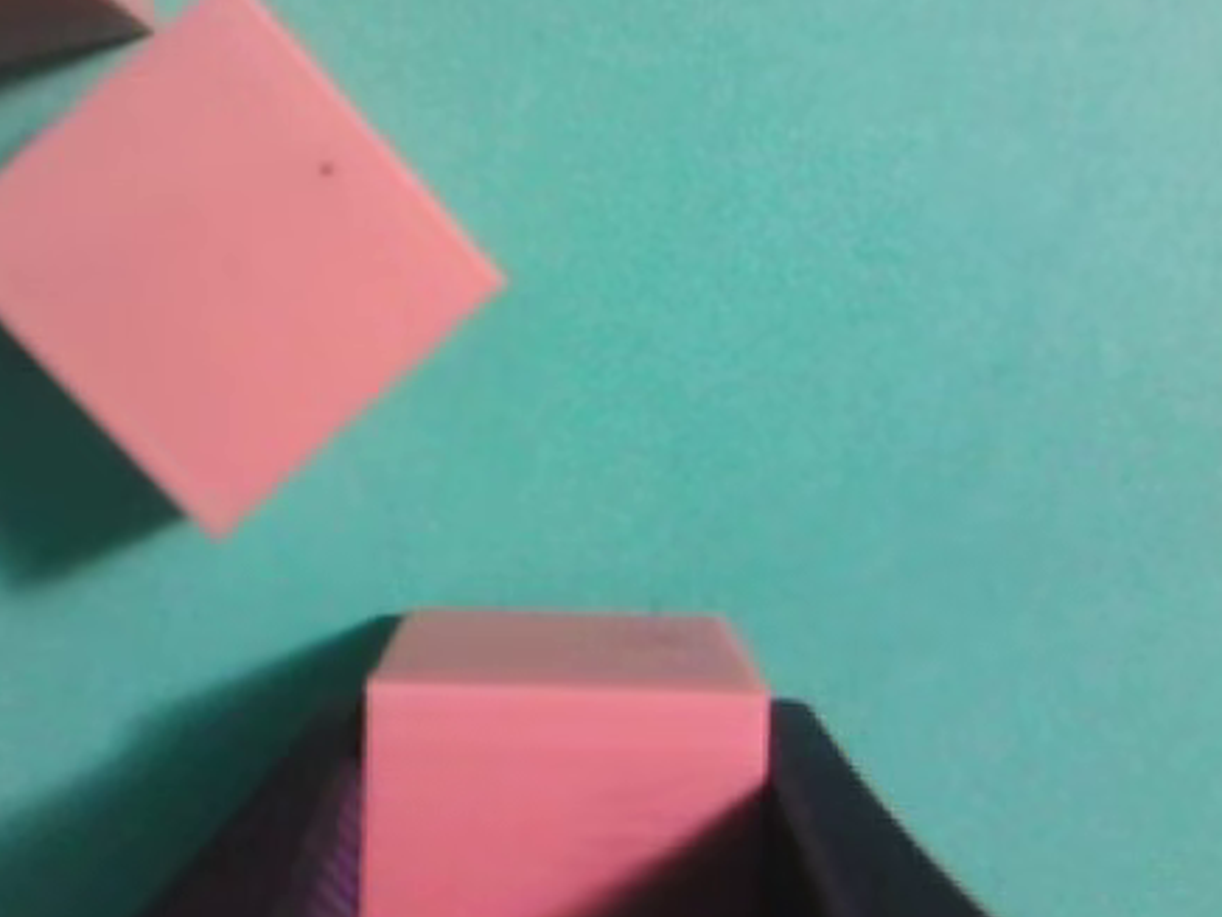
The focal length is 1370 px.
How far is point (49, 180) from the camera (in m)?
0.100
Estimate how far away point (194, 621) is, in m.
0.133
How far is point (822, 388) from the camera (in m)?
0.136
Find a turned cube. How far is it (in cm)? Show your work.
Location: (214, 248)
Opposite edges: (79, 105), (354, 416)
Span in pixels = √((354 - 79)² + (416 - 105)²) = 415 px
Real span ≈ 3.0 cm
Depth = focal length · real span / span in pixels = 1370 · 3.0 / 415 = 9.9 cm
